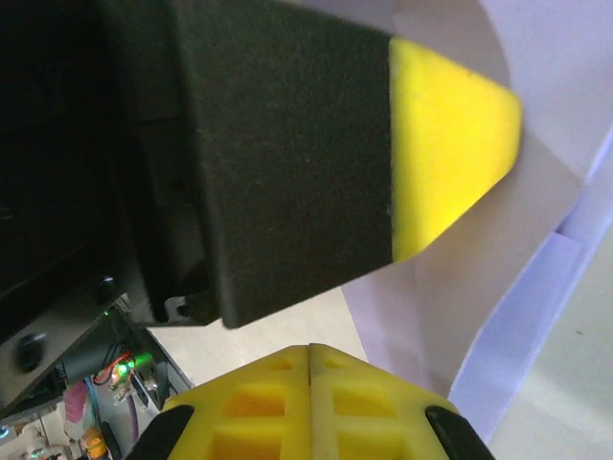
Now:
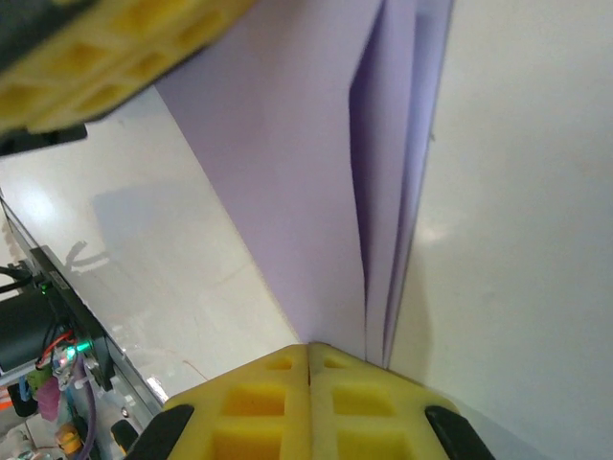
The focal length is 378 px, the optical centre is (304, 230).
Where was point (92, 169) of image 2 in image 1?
hidden
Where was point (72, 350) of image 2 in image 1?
[123, 366]
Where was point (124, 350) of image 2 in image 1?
[191, 378]
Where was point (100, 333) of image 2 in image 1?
[161, 358]
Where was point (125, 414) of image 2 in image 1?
hidden
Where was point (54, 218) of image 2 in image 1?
hidden
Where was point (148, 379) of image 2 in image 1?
hidden
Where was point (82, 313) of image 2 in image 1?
[144, 336]
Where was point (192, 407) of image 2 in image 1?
on the gripper
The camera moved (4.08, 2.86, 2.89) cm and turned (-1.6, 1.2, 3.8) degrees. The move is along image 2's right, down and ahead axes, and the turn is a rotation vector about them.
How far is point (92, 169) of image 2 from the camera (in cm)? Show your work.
Same point in image 1: hidden, so can't triangulate
Estimated depth ~ 18.1 cm
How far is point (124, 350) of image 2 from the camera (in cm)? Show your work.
Same point in image 1: (191, 378)
Lens distortion: small
Corrected for the turn = (191, 378) rotated by (1.6, -1.2, -3.8) degrees = (193, 374)
Disparity in x = 193 - 124 = 69 px
Pixels from centre = 193 - 304 = -111 px
Depth = (focal length * move right - pixels from centre * move ahead) / disparity = (378 * 4.08 - (-111) * 2.89) / 69 = (1542.24 - (-320.79)) / 69 = 1863.03 / 69 = 27.0 cm
